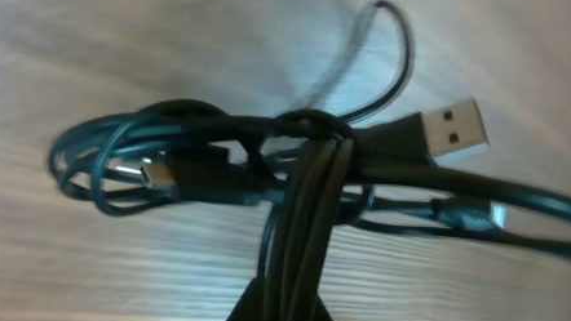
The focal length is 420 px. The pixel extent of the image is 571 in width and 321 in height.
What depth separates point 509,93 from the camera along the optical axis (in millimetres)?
317

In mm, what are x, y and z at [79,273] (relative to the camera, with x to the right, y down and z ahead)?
(-110, 60, 223)

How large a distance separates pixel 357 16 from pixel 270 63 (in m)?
0.054

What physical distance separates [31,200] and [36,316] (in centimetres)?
7.5

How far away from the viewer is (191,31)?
0.186m

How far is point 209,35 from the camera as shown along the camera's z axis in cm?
19.1

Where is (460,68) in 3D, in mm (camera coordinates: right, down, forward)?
(117, -61, 278)

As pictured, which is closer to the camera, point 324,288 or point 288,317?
point 288,317

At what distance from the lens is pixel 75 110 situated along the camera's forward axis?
0.592 feet

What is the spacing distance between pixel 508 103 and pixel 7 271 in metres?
0.346

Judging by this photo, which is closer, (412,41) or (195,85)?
(195,85)

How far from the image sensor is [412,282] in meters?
0.395

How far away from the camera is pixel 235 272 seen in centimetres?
27.8

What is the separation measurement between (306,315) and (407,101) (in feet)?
0.727

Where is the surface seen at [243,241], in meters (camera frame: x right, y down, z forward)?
(-0.027, 0.051, 0.267)

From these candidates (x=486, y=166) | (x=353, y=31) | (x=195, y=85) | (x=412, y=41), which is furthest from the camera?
(x=486, y=166)

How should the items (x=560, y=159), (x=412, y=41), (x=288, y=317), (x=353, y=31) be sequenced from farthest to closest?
(x=560, y=159)
(x=412, y=41)
(x=353, y=31)
(x=288, y=317)

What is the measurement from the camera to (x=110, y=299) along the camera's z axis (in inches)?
9.52

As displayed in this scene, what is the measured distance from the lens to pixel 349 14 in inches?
8.60

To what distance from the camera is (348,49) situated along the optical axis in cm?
22.9

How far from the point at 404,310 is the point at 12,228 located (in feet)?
1.148

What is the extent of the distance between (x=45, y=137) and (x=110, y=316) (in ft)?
0.403

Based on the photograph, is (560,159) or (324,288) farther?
(560,159)
